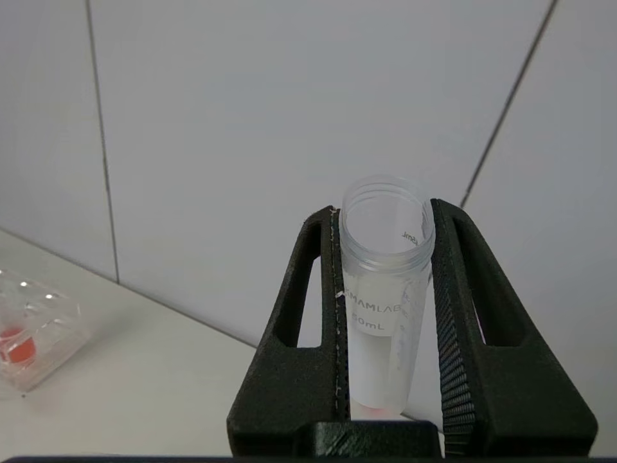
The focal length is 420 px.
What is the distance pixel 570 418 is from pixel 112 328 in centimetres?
57.9

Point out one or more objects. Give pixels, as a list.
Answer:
- clear test tube (384, 302)

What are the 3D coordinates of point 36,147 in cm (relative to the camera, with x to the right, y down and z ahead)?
(-33.4, -10.4, 55.4)

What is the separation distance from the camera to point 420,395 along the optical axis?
1.657 feet

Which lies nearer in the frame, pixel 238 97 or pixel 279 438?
pixel 279 438

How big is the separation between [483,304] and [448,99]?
0.251m

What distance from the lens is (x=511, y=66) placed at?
0.989ft

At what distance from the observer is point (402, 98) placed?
346 millimetres

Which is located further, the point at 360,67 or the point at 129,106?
the point at 129,106

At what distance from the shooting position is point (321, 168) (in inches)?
16.08

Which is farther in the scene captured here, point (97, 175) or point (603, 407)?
point (97, 175)

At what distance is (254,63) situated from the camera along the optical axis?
384mm

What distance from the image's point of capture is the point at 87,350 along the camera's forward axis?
534 mm

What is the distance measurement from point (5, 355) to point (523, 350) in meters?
0.503

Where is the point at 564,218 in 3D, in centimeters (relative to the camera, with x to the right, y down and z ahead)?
(22.1, -1.1, 33.9)

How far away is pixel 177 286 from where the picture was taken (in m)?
0.584

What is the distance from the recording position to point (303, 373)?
0.103 meters

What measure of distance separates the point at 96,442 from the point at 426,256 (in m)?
0.446
